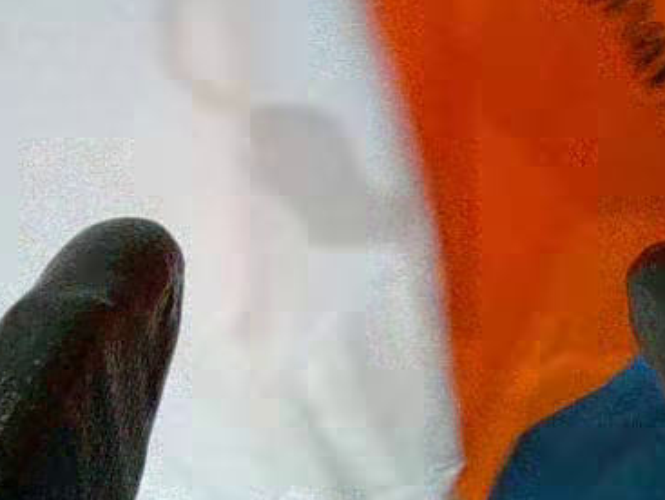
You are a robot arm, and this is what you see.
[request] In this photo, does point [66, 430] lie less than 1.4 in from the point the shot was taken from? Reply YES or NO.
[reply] NO
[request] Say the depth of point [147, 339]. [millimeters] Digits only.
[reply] 85
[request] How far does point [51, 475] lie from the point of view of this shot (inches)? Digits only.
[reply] 2.6
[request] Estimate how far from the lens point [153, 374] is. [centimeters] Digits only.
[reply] 9.0
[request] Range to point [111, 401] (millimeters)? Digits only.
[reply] 76
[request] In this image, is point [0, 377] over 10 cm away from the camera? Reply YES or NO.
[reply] NO
